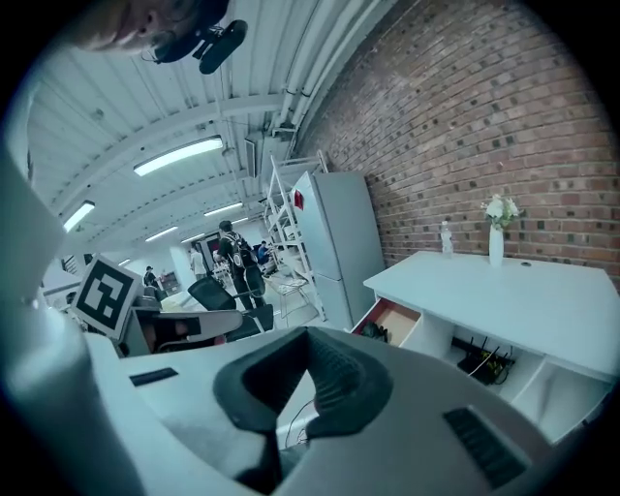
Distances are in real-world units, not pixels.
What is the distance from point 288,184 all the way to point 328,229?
80.6 cm

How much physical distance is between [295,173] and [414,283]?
5.610 feet

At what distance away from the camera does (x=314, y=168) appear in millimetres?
1697

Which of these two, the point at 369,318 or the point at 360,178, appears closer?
the point at 369,318

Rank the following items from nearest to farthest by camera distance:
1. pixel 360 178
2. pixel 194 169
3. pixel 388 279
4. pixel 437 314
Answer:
pixel 437 314 → pixel 388 279 → pixel 360 178 → pixel 194 169

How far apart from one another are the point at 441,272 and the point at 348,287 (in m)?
0.67

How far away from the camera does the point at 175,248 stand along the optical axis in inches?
153.42

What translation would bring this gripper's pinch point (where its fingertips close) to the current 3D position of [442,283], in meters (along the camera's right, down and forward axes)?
(0.606, 0.089, 0.405)

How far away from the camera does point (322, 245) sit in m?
1.14

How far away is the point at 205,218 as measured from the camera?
418.8 centimetres

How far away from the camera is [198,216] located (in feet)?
13.36

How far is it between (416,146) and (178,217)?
575.9 centimetres

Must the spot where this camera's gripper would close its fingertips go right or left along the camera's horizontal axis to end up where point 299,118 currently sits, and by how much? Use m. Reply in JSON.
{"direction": "left", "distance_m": 0.096}

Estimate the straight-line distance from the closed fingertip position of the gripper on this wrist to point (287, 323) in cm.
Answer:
192.4

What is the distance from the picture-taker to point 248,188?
12.892 feet

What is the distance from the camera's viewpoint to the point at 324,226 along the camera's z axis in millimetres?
1023

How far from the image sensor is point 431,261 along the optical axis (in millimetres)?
740

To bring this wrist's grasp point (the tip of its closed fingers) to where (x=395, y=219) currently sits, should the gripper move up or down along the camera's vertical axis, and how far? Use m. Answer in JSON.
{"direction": "up", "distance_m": 0.317}

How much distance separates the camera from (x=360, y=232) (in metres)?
1.15

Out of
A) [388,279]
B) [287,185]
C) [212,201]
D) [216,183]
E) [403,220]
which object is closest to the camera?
[388,279]

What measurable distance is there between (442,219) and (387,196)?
1.568 feet

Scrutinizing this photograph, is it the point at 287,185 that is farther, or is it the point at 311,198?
the point at 287,185

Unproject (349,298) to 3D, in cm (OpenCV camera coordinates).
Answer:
(33.4, 38.5, 113.6)

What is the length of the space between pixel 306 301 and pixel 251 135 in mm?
2692

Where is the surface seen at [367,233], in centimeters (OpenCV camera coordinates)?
(50.4, -14.9, 118.3)

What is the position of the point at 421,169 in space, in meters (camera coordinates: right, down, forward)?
(0.740, -0.538, 0.736)

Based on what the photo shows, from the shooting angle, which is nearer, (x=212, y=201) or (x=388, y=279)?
(x=388, y=279)
